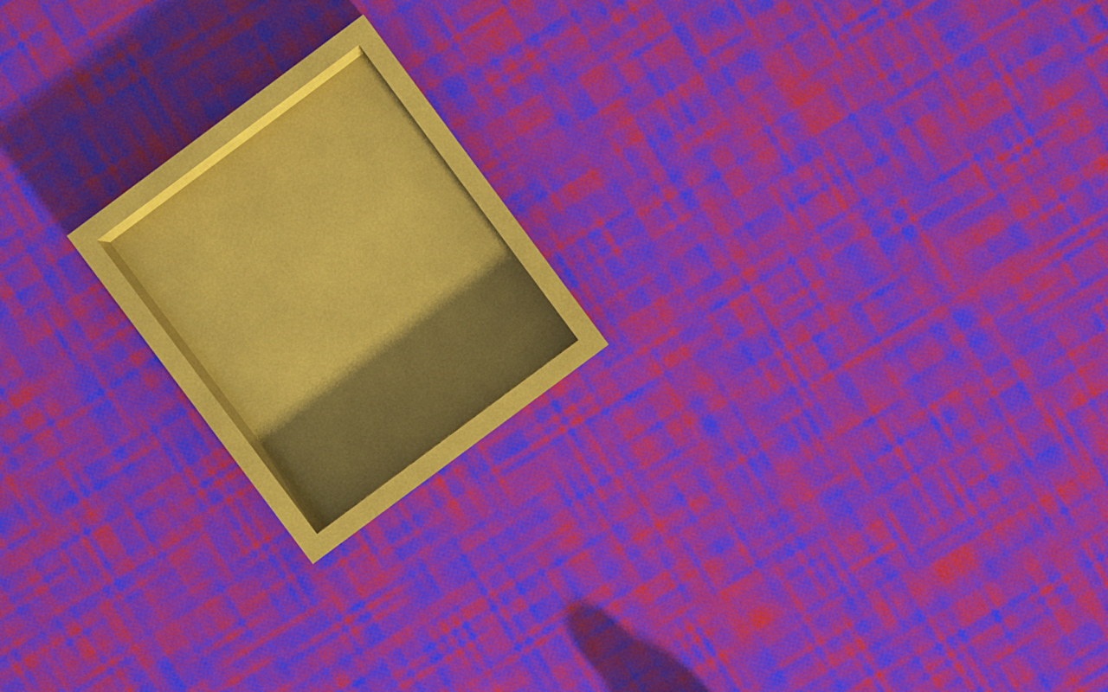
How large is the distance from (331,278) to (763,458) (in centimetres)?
13.3

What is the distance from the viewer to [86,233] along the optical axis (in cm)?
46.9

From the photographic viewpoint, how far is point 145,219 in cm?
48.3

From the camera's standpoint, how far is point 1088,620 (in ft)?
1.604

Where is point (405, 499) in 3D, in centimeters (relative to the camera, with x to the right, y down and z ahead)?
(-4.2, 4.4, 48.8)

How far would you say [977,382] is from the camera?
487mm

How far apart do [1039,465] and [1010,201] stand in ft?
0.249

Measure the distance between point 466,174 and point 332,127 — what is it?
0.043 m

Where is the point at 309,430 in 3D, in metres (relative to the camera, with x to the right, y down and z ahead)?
(-0.069, 0.024, 0.484)

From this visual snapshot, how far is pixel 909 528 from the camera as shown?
488mm

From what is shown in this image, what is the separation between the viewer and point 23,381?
487 mm

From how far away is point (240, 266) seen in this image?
483 millimetres

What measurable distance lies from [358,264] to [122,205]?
0.219 ft

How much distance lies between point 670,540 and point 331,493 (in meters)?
0.098

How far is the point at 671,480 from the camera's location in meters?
0.488

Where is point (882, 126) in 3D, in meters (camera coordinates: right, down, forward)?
(0.093, -0.062, 0.486)

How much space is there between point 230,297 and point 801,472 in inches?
6.68

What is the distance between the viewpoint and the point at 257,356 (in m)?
0.484
